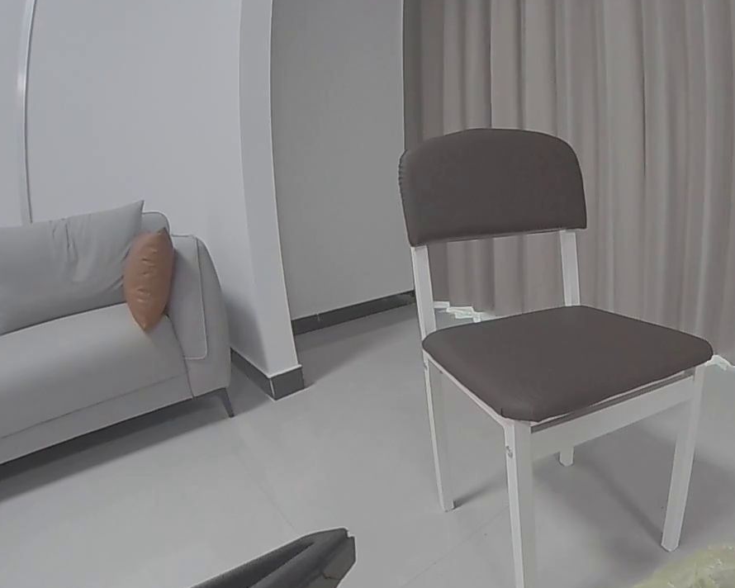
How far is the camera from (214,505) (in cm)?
107.2

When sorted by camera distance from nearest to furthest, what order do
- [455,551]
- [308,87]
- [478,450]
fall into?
[455,551] < [478,450] < [308,87]

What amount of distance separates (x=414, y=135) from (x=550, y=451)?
8.008 feet

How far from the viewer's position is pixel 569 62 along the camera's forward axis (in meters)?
1.615

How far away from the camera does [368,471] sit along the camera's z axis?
1.107 metres

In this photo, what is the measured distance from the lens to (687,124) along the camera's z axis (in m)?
1.249

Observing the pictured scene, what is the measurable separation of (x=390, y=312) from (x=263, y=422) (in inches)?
53.84

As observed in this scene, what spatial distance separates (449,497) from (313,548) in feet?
2.996

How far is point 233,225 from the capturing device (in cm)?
166.5

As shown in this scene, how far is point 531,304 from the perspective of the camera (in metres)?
2.023

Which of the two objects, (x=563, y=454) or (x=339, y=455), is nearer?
(x=563, y=454)

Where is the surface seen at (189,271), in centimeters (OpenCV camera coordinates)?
(-58.2, -7.5, 143.5)

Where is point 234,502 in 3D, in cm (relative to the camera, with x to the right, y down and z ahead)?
(-37.0, 51.6, 107.1)

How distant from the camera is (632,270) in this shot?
1.541 m

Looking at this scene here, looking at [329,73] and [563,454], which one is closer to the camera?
[563,454]

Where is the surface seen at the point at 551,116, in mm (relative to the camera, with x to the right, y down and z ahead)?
(793, -849, 1776)

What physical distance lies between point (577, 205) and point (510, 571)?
2.468 ft

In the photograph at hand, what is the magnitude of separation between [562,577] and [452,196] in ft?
2.406

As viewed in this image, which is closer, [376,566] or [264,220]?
[376,566]

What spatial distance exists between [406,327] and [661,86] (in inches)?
68.00

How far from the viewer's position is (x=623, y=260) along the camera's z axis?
5.128 ft

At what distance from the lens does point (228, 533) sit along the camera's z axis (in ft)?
3.130

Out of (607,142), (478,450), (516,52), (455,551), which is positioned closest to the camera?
(455,551)
